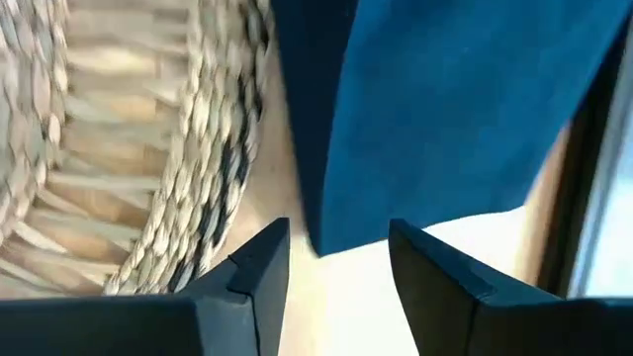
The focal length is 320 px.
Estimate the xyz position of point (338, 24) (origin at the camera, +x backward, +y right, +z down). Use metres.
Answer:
(-0.123, 0.009, -0.060)

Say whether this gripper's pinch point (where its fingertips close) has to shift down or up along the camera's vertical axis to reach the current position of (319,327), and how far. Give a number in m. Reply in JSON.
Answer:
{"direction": "down", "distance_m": 0.058}

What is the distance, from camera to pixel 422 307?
0.080 m

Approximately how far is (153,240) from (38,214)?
0.038 meters

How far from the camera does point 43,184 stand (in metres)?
0.109

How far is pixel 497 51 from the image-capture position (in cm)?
14.6

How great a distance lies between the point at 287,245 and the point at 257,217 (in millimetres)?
50

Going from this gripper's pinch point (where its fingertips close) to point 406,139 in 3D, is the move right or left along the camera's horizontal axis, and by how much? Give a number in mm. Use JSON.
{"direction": "right", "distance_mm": 32}

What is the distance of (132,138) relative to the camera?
0.115 m

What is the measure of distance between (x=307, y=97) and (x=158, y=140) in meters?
0.059

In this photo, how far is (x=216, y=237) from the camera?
132 mm

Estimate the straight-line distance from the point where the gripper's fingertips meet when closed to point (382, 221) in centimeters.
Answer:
5.4

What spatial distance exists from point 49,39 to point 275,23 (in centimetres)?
7.5

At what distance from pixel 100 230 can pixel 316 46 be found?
0.354ft

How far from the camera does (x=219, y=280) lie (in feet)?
0.208

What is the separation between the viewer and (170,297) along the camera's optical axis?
3.5 cm

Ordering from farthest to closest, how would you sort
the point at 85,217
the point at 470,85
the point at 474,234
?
the point at 474,234 → the point at 470,85 → the point at 85,217

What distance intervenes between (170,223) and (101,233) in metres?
0.024

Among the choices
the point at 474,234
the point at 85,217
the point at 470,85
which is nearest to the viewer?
the point at 85,217

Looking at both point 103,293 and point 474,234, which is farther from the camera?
point 474,234

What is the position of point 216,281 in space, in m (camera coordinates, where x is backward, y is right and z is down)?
(-0.064, -0.020, 0.021)

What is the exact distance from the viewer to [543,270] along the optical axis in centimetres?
21.5

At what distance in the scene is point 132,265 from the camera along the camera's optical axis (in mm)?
124

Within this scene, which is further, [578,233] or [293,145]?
[578,233]

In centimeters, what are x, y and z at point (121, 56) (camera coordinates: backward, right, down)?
(-10.9, -6.7, -4.2)

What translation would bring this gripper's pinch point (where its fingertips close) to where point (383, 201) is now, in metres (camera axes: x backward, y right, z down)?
(-0.046, 0.022, -0.007)

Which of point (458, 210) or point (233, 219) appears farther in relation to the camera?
point (458, 210)
